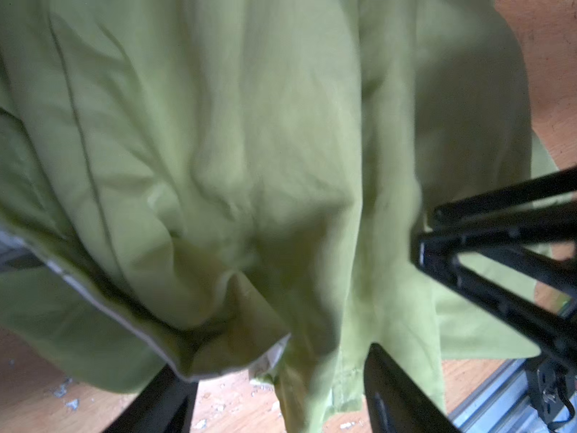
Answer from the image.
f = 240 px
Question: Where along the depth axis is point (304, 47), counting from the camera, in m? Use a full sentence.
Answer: The camera is separated from point (304, 47) by 0.087 metres.

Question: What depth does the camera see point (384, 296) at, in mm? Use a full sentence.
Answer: The range from the camera to point (384, 296) is 123 millimetres.

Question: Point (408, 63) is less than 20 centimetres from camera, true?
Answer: Yes.

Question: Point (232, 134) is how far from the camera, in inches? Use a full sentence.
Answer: From the lens, point (232, 134) is about 3.8 inches away.

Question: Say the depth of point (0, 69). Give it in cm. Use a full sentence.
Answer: Point (0, 69) is at a depth of 8.0 centimetres.

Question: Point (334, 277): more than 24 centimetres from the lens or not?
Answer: No.

